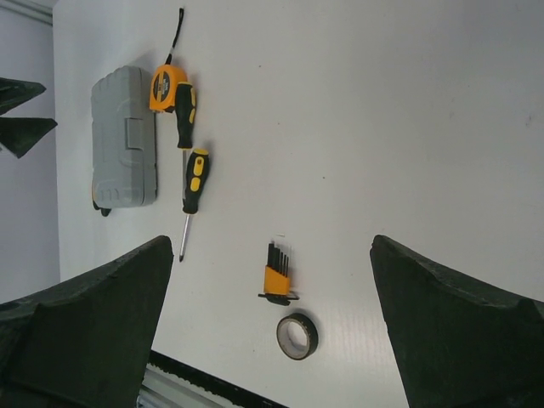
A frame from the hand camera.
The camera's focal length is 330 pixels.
depth at the screwdriver at (197, 172): 39.5 cm
the grey case at (123, 119) side relative to gripper (left/right): left
axial distance tip to the grey case at (123, 119): 29.4 cm
the screwdriver at (197, 172) sideways correction: left by 8.9 cm
